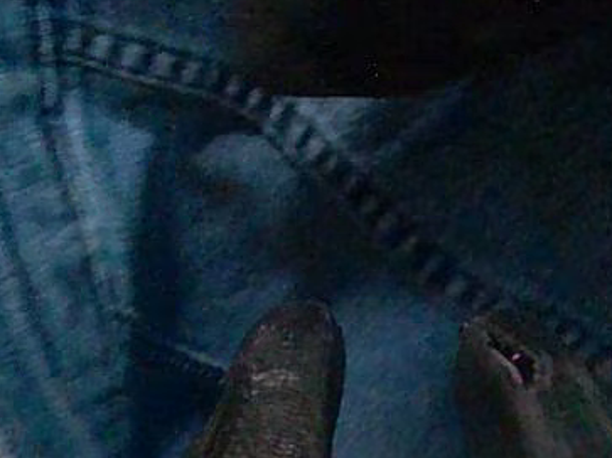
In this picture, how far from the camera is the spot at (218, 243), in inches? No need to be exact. 6 inches
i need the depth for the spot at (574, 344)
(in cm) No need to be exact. 13 centimetres
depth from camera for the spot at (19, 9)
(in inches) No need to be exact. 6 inches
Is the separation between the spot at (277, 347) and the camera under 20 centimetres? yes
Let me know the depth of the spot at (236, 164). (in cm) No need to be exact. 16 centimetres
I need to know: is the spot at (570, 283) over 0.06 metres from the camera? yes
